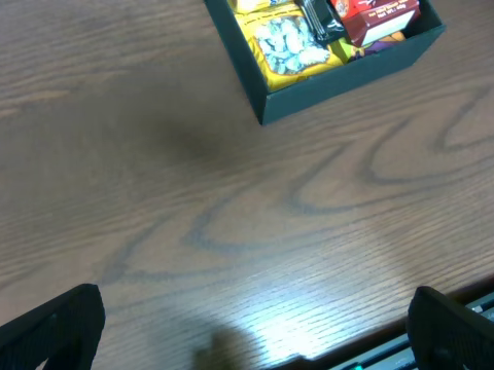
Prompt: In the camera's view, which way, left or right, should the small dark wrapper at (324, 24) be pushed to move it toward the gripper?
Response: Left.

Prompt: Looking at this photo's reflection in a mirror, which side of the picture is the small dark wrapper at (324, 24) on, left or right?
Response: Left.

